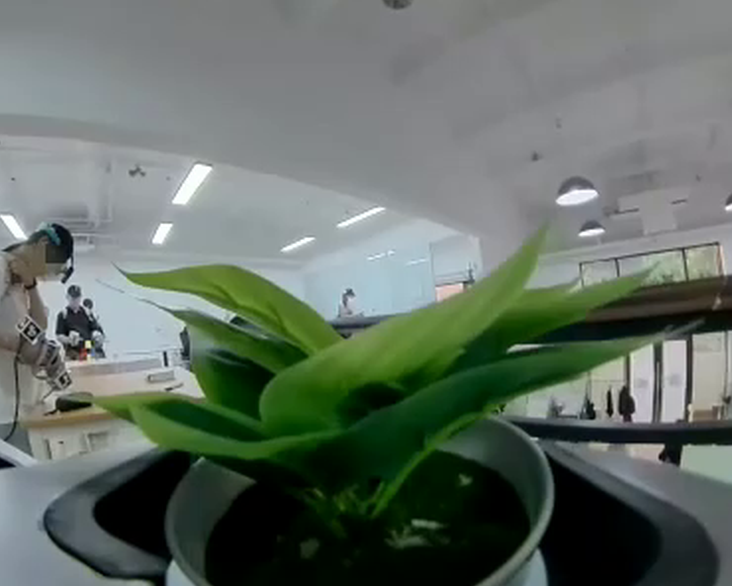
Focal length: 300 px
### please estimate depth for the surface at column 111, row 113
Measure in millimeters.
1299 mm

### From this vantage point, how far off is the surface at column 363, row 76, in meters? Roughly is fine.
2.71 m

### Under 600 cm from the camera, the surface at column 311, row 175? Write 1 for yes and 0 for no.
1

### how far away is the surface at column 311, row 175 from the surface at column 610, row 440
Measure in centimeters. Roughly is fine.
258 cm

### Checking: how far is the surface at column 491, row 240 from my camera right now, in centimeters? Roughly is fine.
547 cm

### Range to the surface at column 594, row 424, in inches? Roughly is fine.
16 in

